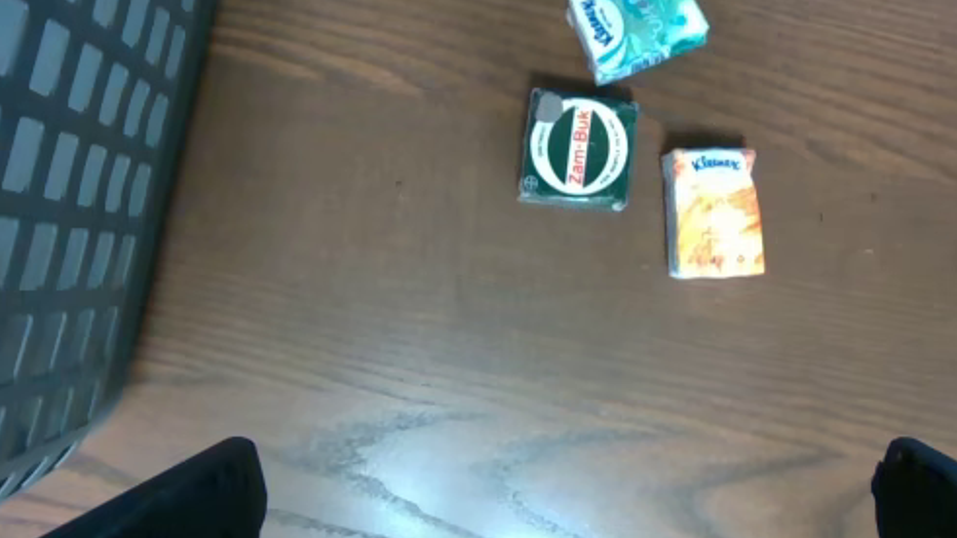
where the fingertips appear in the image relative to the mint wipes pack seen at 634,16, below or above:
below
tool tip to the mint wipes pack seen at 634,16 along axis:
30.9 centimetres
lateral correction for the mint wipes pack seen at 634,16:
3.9 centimetres to the right
